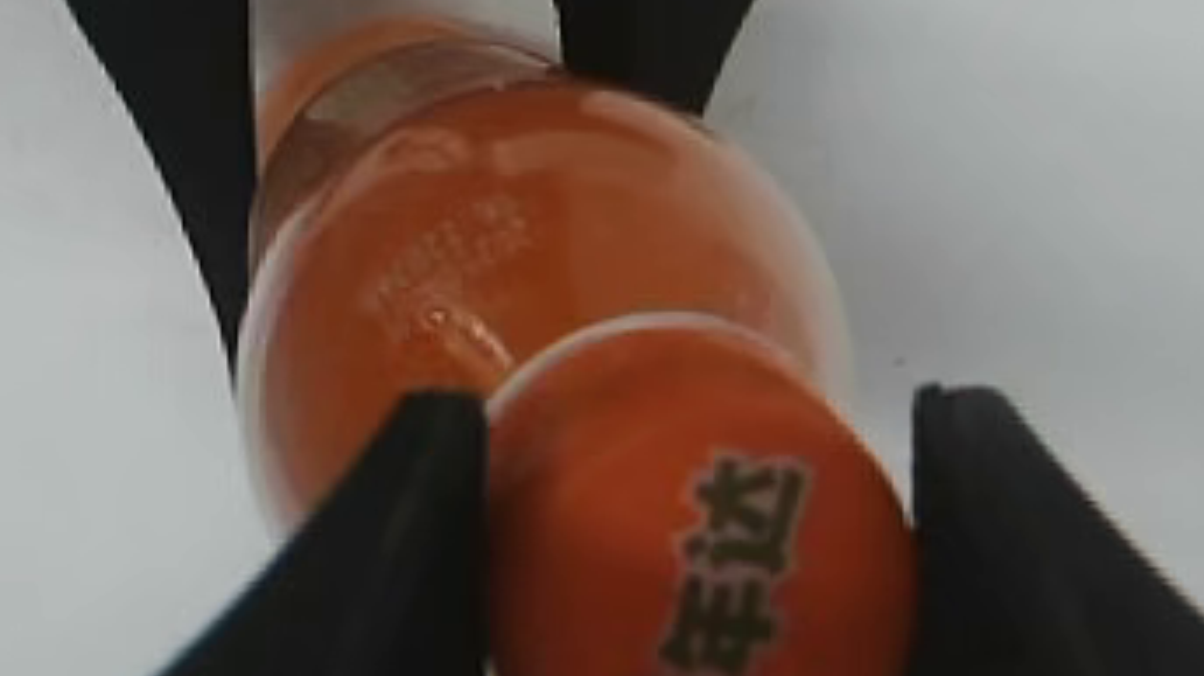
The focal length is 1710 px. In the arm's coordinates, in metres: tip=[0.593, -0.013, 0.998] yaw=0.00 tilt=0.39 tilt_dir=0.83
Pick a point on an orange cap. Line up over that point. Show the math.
Orange cap: at (698, 600)
Spot straight below the gripper: (706, 527)
Offset right in the picture ≈ -0.004 m
Offset up in the picture ≈ -0.001 m
Picture right, in the arm's axes = (cos(yaw), sin(yaw)) = (cos(0.00), sin(0.00)) = (1.000, 0.000)
Picture up, in the arm's axes = (-sin(yaw), cos(yaw)) = (0.000, 1.000)
Move = offset right * picture right + offset up * picture up = -0.004 * (1.000, 0.000) + (-0.001) * (0.000, 1.000) = (-0.004, -0.001) m
New position = tip + move = (0.593, -0.013) + (-0.004, -0.001) = (0.589, -0.014) m
Length of the move = sqrt((-0.004)^2 + (-0.001)^2) = 0.004 m
Lined up to begin with (within 0.02 m)? 0.004 < 0.02, so yes
